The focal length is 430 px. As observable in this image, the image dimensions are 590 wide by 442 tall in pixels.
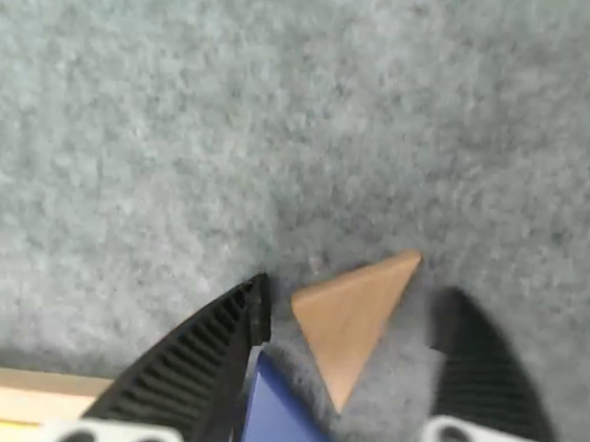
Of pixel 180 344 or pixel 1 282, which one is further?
pixel 1 282

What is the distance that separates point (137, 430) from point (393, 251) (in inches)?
2.94

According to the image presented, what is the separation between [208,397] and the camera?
84mm

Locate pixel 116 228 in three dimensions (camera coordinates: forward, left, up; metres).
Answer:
(0.115, 0.047, -0.002)

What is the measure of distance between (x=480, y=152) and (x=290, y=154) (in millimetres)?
49

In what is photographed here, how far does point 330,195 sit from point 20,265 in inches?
3.36

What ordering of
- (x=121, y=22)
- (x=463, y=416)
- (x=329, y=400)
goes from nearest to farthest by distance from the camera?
1. (x=463, y=416)
2. (x=121, y=22)
3. (x=329, y=400)

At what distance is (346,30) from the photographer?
0.106m

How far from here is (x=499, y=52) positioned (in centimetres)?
10.8

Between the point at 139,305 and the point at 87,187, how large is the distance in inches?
1.36

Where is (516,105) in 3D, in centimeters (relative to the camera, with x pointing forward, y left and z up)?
(11.1, -5.6, 2.9)

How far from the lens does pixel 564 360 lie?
0.413ft

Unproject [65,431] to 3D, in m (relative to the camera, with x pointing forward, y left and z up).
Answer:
(0.071, 0.038, -0.035)

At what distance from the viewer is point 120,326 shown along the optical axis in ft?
0.396

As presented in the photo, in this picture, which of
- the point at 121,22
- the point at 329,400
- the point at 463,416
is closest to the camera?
the point at 463,416

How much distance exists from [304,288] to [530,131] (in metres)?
0.071

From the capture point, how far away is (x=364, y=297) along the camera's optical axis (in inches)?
4.37

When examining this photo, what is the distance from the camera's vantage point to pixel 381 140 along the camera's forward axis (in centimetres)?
11.2

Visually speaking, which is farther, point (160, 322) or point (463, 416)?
point (160, 322)

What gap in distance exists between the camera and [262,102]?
4.30 inches

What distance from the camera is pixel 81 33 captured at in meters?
0.105

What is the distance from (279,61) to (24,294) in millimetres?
93

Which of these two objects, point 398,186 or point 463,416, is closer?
point 463,416
